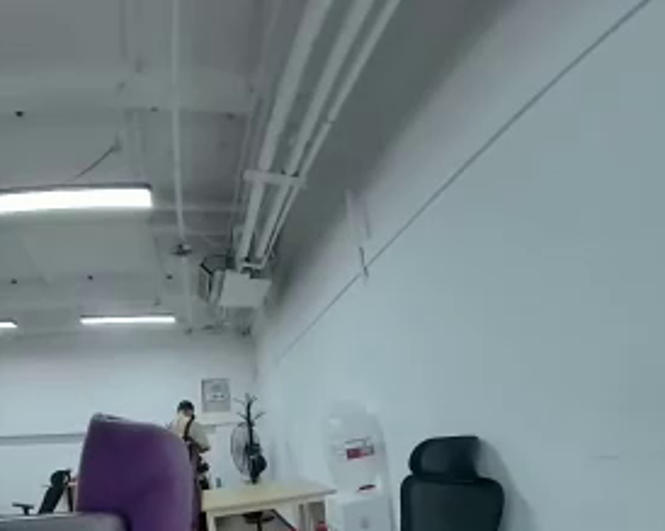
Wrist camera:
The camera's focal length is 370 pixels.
Taking depth into account, point 605,459 and the purple cloth seen at 134,500 are 3.5 ft apart.
The distance between the lens and the purple cloth seen at 134,500 is 0.5 ft.
Out of point 287,352 and point 605,459, the one further from the camera is point 287,352.
Measured from the camera, point 413,529 is 3.9 ft away.
